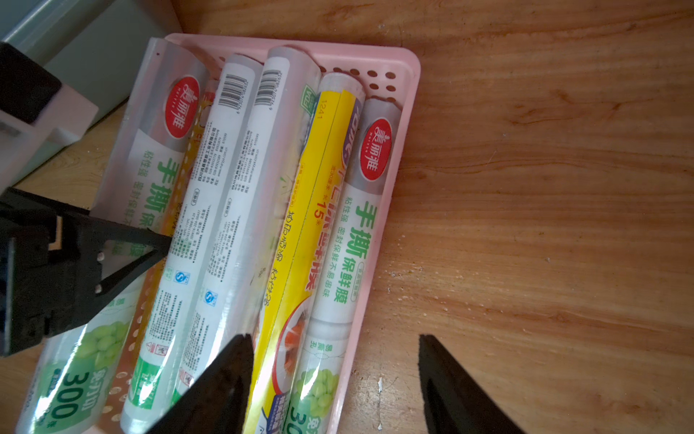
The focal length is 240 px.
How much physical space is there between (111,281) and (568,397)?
0.365 meters

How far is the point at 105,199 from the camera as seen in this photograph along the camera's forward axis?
0.203 metres

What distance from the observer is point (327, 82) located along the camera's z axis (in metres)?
0.199

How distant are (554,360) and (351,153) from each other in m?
0.231

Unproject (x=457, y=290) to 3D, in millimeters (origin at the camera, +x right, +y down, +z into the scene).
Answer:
(107, 67, 223)

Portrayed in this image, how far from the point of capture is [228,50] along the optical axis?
0.744ft

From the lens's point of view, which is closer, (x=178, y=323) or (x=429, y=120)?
(x=178, y=323)

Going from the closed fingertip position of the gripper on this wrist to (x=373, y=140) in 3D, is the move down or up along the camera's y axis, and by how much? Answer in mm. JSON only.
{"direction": "up", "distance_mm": 109}

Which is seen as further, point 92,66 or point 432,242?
point 92,66

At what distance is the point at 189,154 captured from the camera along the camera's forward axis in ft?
0.792

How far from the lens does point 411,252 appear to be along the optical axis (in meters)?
0.237

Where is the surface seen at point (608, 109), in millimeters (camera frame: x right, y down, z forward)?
(235, -84, 212)

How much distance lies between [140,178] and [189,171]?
1.55 inches

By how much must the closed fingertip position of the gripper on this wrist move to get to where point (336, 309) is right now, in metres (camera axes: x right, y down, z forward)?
(-0.004, 0.024, 0.104)

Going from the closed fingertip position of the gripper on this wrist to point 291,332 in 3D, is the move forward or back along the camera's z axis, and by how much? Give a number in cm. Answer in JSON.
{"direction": "forward", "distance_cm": 8.7}

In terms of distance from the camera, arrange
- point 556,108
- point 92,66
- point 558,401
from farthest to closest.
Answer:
point 92,66 → point 556,108 → point 558,401

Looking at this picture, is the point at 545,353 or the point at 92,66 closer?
the point at 545,353

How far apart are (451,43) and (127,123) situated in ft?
1.051

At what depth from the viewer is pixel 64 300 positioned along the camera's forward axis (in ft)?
0.507

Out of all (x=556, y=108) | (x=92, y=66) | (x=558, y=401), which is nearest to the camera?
(x=558, y=401)

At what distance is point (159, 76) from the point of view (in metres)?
0.218

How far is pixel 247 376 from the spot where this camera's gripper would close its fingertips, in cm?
3.6

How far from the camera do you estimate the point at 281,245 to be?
0.190 metres

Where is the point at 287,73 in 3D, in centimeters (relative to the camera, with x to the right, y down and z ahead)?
(-4.1, -10.0, 18.9)

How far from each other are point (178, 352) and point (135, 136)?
0.175 meters

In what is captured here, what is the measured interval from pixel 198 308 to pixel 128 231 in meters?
0.078

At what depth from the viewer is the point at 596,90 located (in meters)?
0.216
